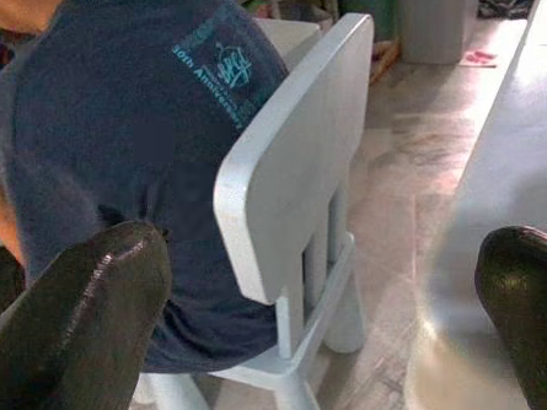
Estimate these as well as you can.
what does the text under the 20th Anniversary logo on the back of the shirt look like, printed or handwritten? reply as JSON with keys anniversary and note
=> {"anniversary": "30th", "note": "The shirt says 30th Anniversary, not 20th."}
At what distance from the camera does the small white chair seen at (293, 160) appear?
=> 47.9 cm
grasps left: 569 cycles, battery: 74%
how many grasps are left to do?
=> 569 cycles left
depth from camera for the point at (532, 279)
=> 8.2 cm
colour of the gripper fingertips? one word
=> Black
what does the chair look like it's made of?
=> It looks like plastic.
